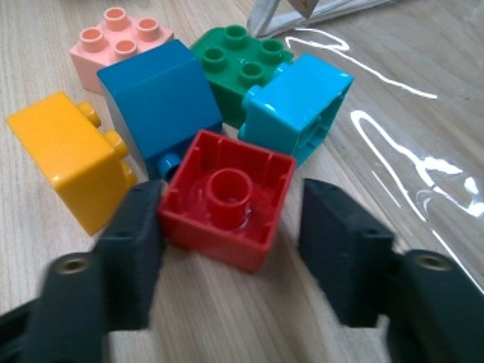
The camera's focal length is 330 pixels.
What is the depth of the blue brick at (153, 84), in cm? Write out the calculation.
Actual size ≈ 3.1 cm
Edge pixels: (141, 54), (177, 142)
Size in pixels = √((177 - 141)² + (142 - 54)²) = 95 px
Depth = focal length × actual size / size in pixels = 330 × 3.1 / 95 = 10.8 cm
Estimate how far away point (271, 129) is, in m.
0.102
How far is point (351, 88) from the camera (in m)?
0.147
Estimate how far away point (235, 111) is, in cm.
12.5
